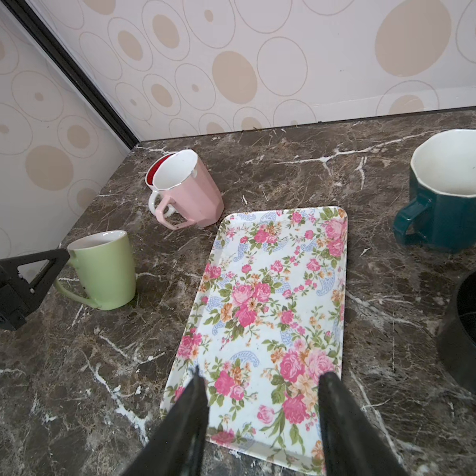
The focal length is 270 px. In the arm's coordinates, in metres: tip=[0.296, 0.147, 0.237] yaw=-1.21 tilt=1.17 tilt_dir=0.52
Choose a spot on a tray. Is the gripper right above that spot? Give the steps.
Tray: at (262, 338)
Where the gripper would land: (344, 437)
Gap right in the picture ≈ -0.083 m
Gap up in the picture ≈ 0.098 m
Picture right, in the arm's axes = (cos(yaw), sin(yaw)) = (cos(-1.21), sin(-1.21)) = (0.353, -0.936)
Picture up, in the arm's axes = (-sin(yaw), cos(yaw)) = (0.936, 0.353)
Move = gap right * picture right + gap up * picture up = -0.083 * (0.353, -0.936) + 0.098 * (0.936, 0.353) = (0.062, 0.112) m
New position = tip + move = (0.296, 0.147) + (0.062, 0.112) = (0.358, 0.259) m
Length of the move = sqrt(0.062^2 + 0.112^2) = 0.128 m
Lined up (within 0.02 m)? 0.128 >= 0.02, so no
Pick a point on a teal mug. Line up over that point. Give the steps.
Teal mug: at (466, 162)
Where the gripper would land: (344, 437)
Gap right in the picture ≈ 0.168 m
Gap up in the picture ≈ 0.202 m
Picture right, in the arm's axes = (cos(yaw), sin(yaw)) = (cos(-1.21), sin(-1.21)) = (0.353, -0.936)
Picture up, in the arm's axes = (-sin(yaw), cos(yaw)) = (0.936, 0.353)
Move = gap right * picture right + gap up * picture up = 0.168 * (0.353, -0.936) + 0.202 * (0.936, 0.353) = (0.248, -0.086) m
New position = tip + move = (0.296, 0.147) + (0.248, -0.086) = (0.544, 0.061) m
Length of the move = sqrt(0.248^2 + (-0.086)^2) = 0.262 m
Already lined up (within 0.02 m)? 0.262 >= 0.02, so no
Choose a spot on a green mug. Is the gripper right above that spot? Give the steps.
Green mug: at (101, 260)
Where the gripper would land: (344, 437)
Gap right in the picture ≈ -0.301 m
Gap up in the picture ≈ 0.196 m
Picture right, in the arm's axes = (cos(yaw), sin(yaw)) = (cos(-1.21), sin(-1.21)) = (0.353, -0.936)
Picture up, in the arm's axes = (-sin(yaw), cos(yaw)) = (0.936, 0.353)
Move = gap right * picture right + gap up * picture up = -0.301 * (0.353, -0.936) + 0.196 * (0.936, 0.353) = (0.077, 0.351) m
New position = tip + move = (0.296, 0.147) + (0.077, 0.351) = (0.373, 0.498) m
Length of the move = sqrt(0.077^2 + 0.351^2) = 0.359 m
Lined up (within 0.02 m)? 0.359 >= 0.02, so no
